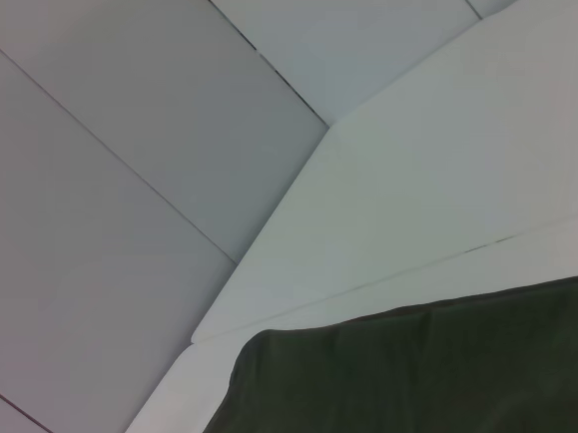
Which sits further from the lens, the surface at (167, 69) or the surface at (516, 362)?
the surface at (167, 69)
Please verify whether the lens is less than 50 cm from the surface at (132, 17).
no
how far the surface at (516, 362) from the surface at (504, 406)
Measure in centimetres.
3.1 cm
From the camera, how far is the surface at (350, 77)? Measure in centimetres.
116.7 cm
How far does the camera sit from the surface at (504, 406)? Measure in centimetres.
34.8 cm
